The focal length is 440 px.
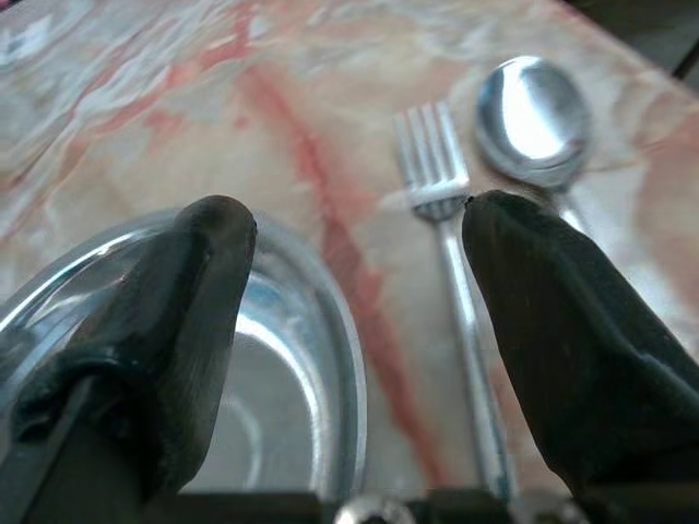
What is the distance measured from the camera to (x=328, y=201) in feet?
0.64

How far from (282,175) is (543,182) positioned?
4.72 inches

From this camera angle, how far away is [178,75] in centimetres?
33.6

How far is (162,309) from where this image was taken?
0.06 m

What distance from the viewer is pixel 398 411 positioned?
130 mm

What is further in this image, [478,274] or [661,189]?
[661,189]

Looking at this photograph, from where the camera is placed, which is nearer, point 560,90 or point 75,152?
point 560,90

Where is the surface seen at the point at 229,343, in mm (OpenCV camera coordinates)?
(-22, 16, 82)

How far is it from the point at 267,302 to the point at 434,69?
0.15m

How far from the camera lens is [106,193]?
0.27 metres

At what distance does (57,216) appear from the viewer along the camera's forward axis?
27.2 cm

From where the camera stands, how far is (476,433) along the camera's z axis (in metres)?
0.12

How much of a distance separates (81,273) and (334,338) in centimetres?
10.2

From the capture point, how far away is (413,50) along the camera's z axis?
0.25 m

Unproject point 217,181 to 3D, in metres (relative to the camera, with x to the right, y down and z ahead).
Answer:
(-0.068, -0.039, 0.235)

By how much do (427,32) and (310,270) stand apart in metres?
0.18

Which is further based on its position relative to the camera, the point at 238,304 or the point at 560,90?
the point at 560,90

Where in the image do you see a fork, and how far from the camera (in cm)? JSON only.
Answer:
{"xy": [437, 164], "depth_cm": 18.4}

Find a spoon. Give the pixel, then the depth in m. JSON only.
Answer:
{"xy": [534, 109], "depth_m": 0.164}
